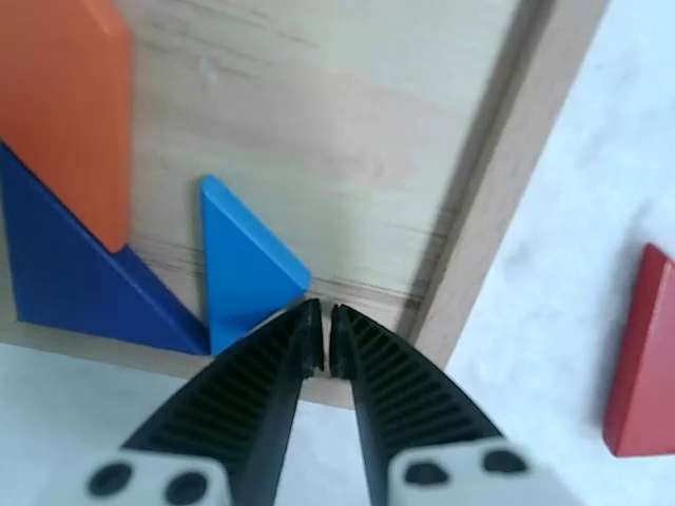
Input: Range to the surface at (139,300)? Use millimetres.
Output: 118 millimetres
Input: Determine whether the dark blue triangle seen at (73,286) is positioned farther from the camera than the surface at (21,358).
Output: no
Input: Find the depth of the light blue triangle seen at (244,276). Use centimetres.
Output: 11.5 centimetres
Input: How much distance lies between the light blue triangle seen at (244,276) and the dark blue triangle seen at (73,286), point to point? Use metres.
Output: 0.043 metres
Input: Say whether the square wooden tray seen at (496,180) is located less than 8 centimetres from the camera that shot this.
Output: no
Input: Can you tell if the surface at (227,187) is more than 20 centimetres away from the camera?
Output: no
